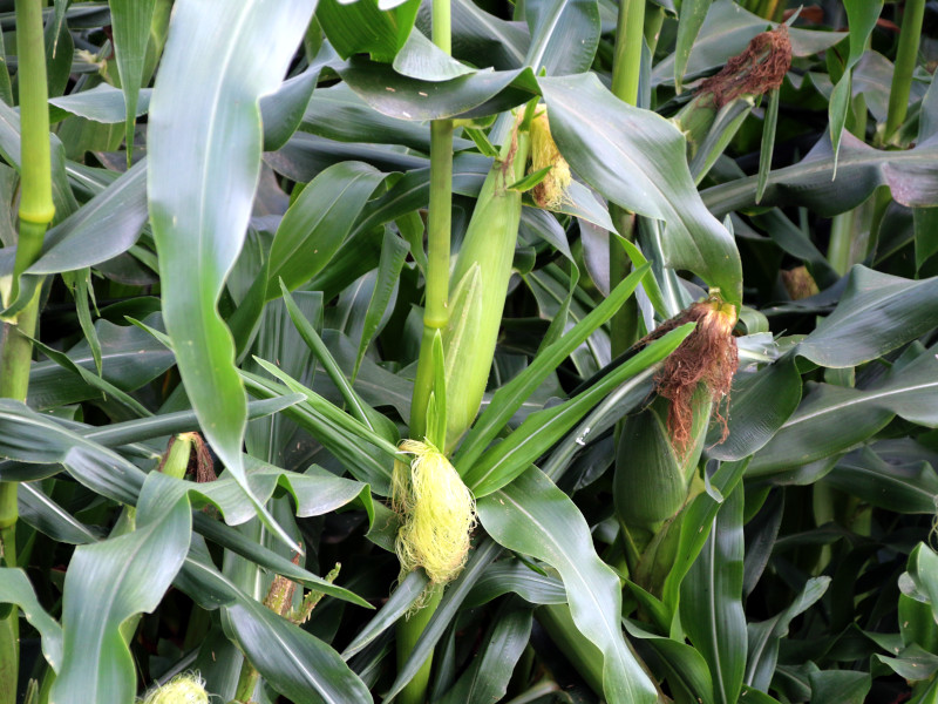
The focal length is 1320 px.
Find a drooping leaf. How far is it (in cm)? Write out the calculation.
Position in the image: (641, 175)
Endpoints: (555, 79), (740, 299)
Span in pixels = √((740 − 555)² + (299 − 79)²) = 287 px
Actual span ≈ 20.8 cm
Distance from the camera = focal length × actual span / span in pixels = 1320 × 20.8 / 287 = 95.7 cm
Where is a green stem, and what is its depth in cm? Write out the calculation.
Position in the image: (434, 268)
Endpoints: (420, 437), (446, 120)
Span in pixels = √((446 − 420)² + (437 − 120)²) = 318 px
Actual span ≈ 24.3 cm
Distance from the camera = focal length × actual span / span in pixels = 1320 × 24.3 / 318 = 100.9 cm
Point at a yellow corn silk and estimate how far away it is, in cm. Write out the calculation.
Position in the image: (432, 513)
Endpoints: (419, 441), (442, 583)
Span in pixels = √((442 − 419)² + (583 − 441)²) = 144 px
Actual span ≈ 11.2 cm
Distance from the camera = focal length × actual span / span in pixels = 1320 × 11.2 / 144 = 102.7 cm
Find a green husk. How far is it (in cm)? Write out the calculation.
Position in the image: (488, 283)
Endpoints: (448, 449), (516, 128)
Span in pixels = √((516 − 448)² + (449 − 128)²) = 328 px
Actual span ≈ 25.8 cm
Distance from the camera = focal length × actual span / span in pixels = 1320 × 25.8 / 328 = 103.8 cm
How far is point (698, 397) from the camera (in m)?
1.065
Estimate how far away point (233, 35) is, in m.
0.780
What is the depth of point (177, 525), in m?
0.869
